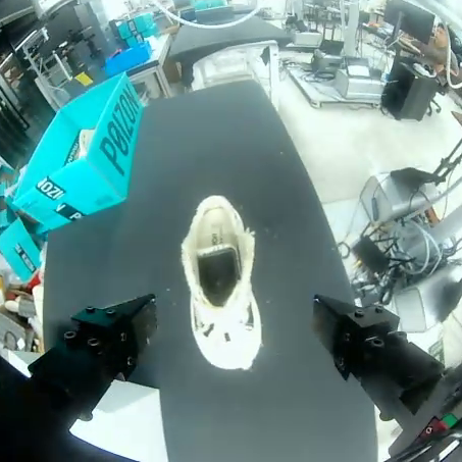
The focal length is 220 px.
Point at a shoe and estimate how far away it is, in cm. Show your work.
Position in the image: (228, 339)
Edges: (189, 285), (250, 280)
Apparent span = √((250 − 189)² + (285 − 280)²) = 61 px
True span ≈ 7.3 cm
Depth = focal length × true span / apparent span = 220 × 7.3 / 61 = 26.3 cm
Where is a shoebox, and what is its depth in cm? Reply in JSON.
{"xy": [71, 181], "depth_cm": 33.1}
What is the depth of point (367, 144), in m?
1.335
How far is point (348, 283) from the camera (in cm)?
30.8
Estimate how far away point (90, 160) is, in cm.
31.5
